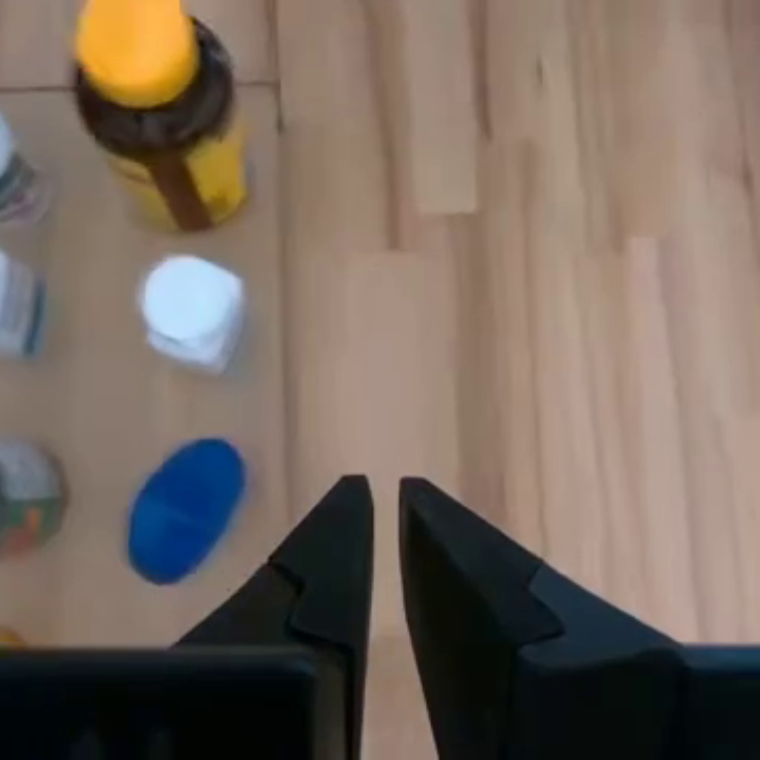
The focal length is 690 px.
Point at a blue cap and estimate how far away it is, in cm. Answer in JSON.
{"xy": [184, 507], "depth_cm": 29.8}
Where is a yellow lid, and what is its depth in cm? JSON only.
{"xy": [153, 85], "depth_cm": 27.7}
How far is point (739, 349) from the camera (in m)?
0.455
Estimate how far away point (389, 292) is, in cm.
45.2
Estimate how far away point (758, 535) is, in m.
0.440
